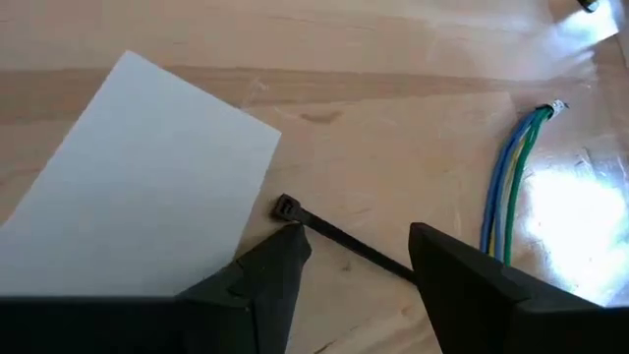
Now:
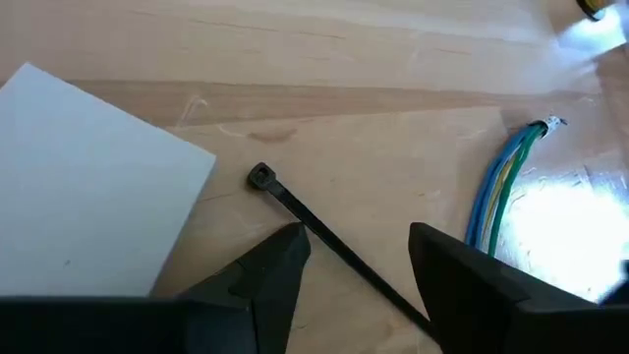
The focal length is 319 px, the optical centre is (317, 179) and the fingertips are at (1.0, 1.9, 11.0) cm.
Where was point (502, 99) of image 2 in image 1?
[512, 85]
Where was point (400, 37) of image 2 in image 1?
[419, 28]
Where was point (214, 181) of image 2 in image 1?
[278, 156]
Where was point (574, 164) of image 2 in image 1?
[576, 145]
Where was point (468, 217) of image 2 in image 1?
[487, 192]
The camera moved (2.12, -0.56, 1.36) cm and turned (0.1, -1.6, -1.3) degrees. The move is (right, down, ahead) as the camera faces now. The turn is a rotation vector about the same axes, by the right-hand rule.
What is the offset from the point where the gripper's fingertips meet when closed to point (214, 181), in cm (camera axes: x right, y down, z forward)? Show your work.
Same point in image 1: (278, 156)
Lens distortion: small
Without the rotation = (278, 156) rotated by (-0.1, 1.6, 1.3) degrees = (288, 156)
Parallax in x = 288 - 214 = 74 px
Pixels from centre = 288 - 317 = -29 px
Depth = (focal length * move right - pixels from centre * move ahead) / parallax = (319 * 2.12 - (-29) * 1.36) / 74 = (676.28 - (-39.44)) / 74 = 715.72 / 74 = 9.7 cm
Right of the camera = (x - centre x) * depth / focal length = (214 - 317) * 9.7 / 319 = -3.1 cm
Down from the camera = (y - centre y) * depth / focal length = (181 - 179) * 9.7 / 319 = 0.1 cm
From the fingertips = (right, down, depth) - fingertips = (-3.1, 0.1, 9.7) - (1.0, 1.9, 11.0) = (-4.1, -1.8, -1.3) cm
Would closing now pinch that exact spot? no
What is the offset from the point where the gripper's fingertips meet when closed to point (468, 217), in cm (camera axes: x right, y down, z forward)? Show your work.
Same point in image 1: (487, 192)
Lens distortion: small
Without the rotation = (487, 192) rotated by (-0.1, 1.6, 1.3) degrees = (498, 197)
Parallax in x = 498 - 468 = 30 px
Pixels from centre = 498 - 317 = 181 px
Depth = (focal length * move right - pixels from centre * move ahead) / parallax = (319 * 2.12 - 181 * 1.36) / 30 = (676.28 - 246.16) / 30 = 430.12 / 30 = 14.3 cm
Right of the camera = (x - centre x) * depth / focal length = (468 - 317) * 14.3 / 319 = 6.8 cm
Down from the camera = (y - centre y) * depth / focal length = (217 - 179) * 14.3 / 319 = 1.7 cm
From the fingertips = (right, down, depth) - fingertips = (6.8, 1.7, 14.3) - (1.0, 1.9, 11.0) = (5.8, -0.2, 3.3) cm
Would closing now pinch that exact spot? no
